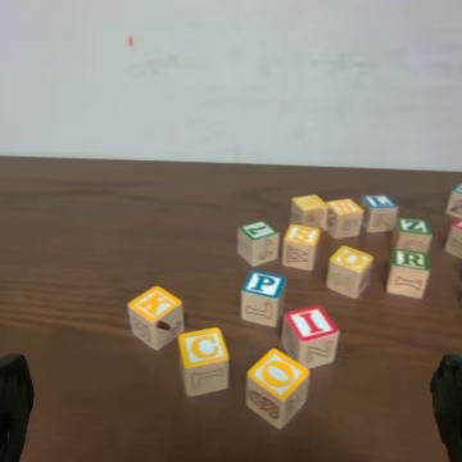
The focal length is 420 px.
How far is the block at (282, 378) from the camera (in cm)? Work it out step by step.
Actual size ≈ 4.1 cm
Edge pixels: (257, 412), (296, 361)
Size in pixels = √((296 − 257)² + (412 − 361)²) = 64 px
Depth = focal length × actual size / size in pixels = 420 × 4.1 / 64 = 26.9 cm
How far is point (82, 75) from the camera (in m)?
0.576
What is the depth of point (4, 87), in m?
0.595
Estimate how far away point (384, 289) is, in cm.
37.2
